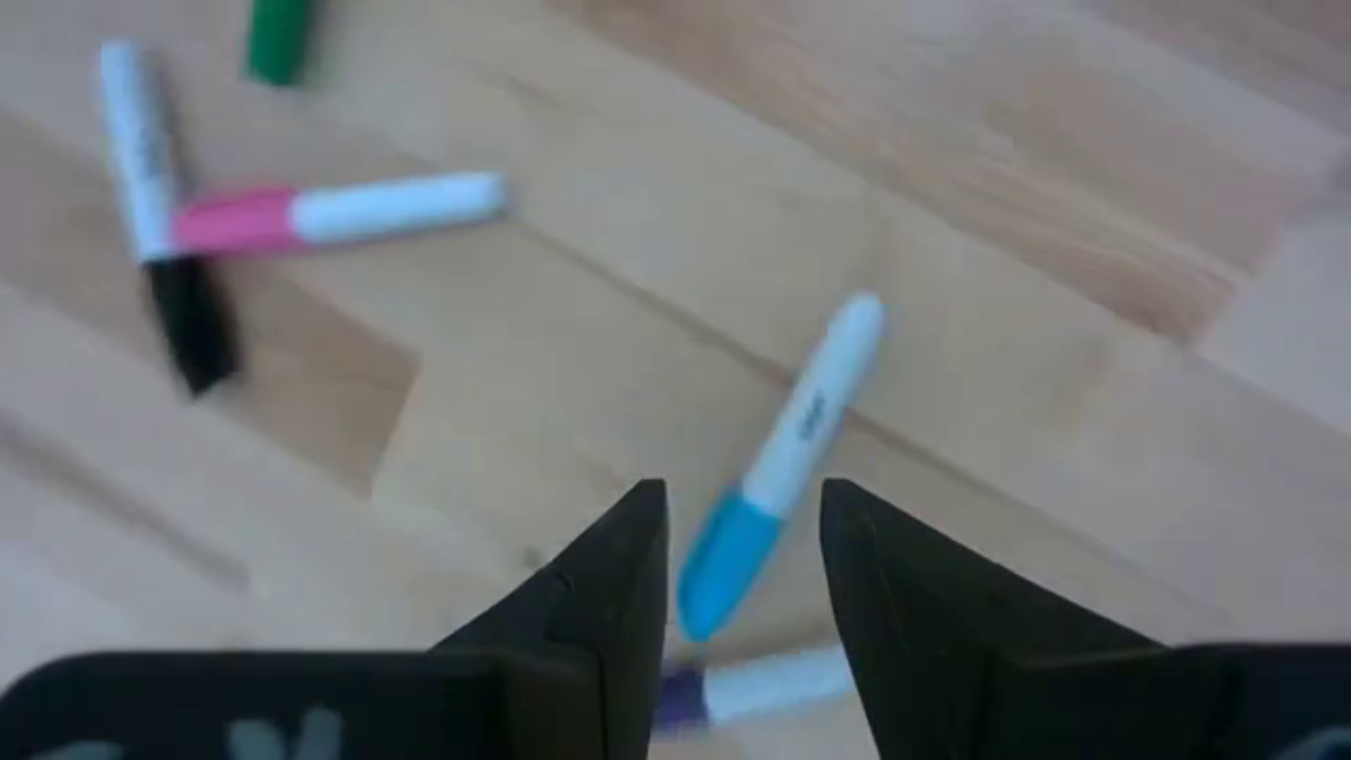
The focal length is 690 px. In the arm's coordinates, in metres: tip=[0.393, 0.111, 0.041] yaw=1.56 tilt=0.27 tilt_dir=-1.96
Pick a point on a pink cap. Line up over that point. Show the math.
Pink cap: at (241, 222)
Where the gripper would land: (776, 415)
Gap right in the image ≈ -0.129 m
Gap up in the image ≈ 0.040 m
Image right, in the arm's axes = (cos(yaw), sin(yaw)) = (cos(1.56), sin(1.56)) = (0.011, 1.000)
Image up, in the arm's axes = (-sin(yaw), cos(yaw)) = (-1.000, 0.011)
Move = gap right × image right + gap up × image up = -0.129 × (0.011, 1.000) + 0.040 × (-1.000, 0.011) = (-0.041, -0.129) m
Target = tip + move = (0.393, 0.111) + (-0.041, -0.129) = (0.352, -0.018) m
Length of the move = √((-0.041)² + (-0.129)²) = 0.135 m
Lined up to begin with (within 0.02 m)? 0.135 ≥ 0.02, so no
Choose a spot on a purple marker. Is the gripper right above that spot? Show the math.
Purple marker: at (710, 695)
Where the gripper would land: (776, 415)
Gap right in the image ≈ -0.012 m
Gap up in the image ≈ -0.071 m
Image right, in the arm's axes = (cos(yaw), sin(yaw)) = (cos(1.56), sin(1.56)) = (0.011, 1.000)
Image up, in the arm's axes = (-sin(yaw), cos(yaw)) = (-1.000, 0.011)
Move = gap right × image right + gap up × image up = -0.012 × (0.011, 1.000) + (-0.071) × (-1.000, 0.011) = (0.071, -0.013) m
Target = tip + move = (0.393, 0.111) + (0.071, -0.013) = (0.464, 0.098) m
Length of the move = √(0.071² + (-0.013)²) = 0.072 m
Lined up (within 0.02 m)? 0.072 ≥ 0.02, so no
